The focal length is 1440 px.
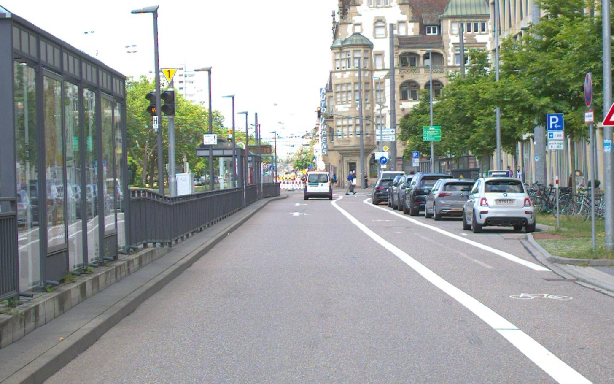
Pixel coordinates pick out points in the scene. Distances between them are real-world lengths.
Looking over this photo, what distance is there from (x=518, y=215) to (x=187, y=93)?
11051 millimetres

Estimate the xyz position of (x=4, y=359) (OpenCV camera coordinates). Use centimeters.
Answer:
(-229, 125, 1094)

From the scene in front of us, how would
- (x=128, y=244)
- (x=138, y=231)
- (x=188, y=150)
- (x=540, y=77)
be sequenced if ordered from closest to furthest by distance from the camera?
(x=128, y=244), (x=138, y=231), (x=188, y=150), (x=540, y=77)

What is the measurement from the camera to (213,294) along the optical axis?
18482 mm

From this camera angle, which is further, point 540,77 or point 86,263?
point 540,77

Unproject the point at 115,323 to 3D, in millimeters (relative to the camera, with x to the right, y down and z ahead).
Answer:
(-1839, 1251, 13916)

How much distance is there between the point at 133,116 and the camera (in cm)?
2104

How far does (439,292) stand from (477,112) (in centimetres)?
5456

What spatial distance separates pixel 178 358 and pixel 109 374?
44.5 inches

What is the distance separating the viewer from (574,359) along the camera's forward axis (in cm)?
1212

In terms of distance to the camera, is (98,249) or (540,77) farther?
(540,77)

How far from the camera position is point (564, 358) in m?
12.3

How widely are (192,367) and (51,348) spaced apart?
120 cm

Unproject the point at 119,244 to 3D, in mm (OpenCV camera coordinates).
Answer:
(-2403, 670, 18495)

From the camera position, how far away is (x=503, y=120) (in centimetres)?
5977

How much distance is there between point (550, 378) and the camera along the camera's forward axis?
1108 centimetres

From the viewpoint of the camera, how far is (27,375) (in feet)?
33.5

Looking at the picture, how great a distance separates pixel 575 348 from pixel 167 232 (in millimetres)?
12670

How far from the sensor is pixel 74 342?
40.0 ft

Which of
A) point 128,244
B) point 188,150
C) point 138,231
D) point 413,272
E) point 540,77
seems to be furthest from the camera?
point 540,77

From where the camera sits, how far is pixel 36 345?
1190 cm

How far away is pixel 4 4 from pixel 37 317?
342 cm

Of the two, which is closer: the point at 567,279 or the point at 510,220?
the point at 567,279
